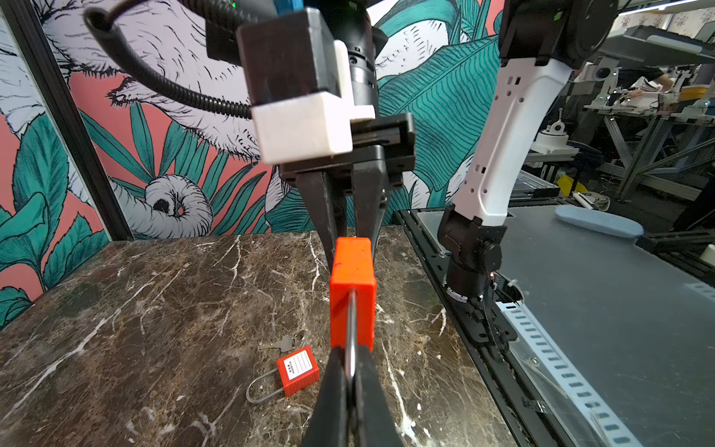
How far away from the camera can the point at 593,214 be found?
2.076 feet

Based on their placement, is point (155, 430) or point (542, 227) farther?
point (542, 227)

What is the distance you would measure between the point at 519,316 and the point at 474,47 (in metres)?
0.532

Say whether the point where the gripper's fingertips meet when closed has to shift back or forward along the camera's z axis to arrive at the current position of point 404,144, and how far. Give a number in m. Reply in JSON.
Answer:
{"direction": "forward", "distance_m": 0.077}

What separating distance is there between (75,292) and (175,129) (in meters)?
0.351

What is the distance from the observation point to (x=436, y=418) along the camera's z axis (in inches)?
11.35

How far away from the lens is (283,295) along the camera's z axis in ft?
1.482

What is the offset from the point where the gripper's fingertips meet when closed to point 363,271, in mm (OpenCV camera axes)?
(7, -27, 22)

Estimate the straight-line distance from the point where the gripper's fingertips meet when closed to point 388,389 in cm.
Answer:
27.4

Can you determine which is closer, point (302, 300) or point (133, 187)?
point (302, 300)

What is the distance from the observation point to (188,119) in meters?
0.565

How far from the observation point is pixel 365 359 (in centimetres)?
8.3

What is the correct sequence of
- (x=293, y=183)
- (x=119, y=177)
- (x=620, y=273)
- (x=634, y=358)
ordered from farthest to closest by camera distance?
(x=119, y=177) → (x=620, y=273) → (x=634, y=358) → (x=293, y=183)

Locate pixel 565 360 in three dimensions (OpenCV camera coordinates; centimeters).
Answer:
(29.5, 18.5, 34.2)

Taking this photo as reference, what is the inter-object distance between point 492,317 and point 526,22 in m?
0.370

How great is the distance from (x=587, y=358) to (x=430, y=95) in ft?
1.760

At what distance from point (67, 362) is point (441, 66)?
82.0 centimetres

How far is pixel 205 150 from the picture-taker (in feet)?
1.963

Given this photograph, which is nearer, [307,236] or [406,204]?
[307,236]

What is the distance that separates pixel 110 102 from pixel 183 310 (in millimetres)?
459

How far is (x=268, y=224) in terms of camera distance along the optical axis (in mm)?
697

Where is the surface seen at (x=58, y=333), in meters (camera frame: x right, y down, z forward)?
(-0.448, 0.170, 0.385)

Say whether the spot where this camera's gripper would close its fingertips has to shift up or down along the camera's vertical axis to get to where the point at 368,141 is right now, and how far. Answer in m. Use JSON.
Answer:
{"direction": "up", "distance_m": 0.097}

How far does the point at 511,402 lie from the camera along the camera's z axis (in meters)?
0.303

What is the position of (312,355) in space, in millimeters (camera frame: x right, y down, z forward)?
(-49, 173, 332)

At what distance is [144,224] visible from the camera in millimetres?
663

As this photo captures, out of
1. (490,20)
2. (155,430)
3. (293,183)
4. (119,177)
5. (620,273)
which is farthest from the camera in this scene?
(119,177)
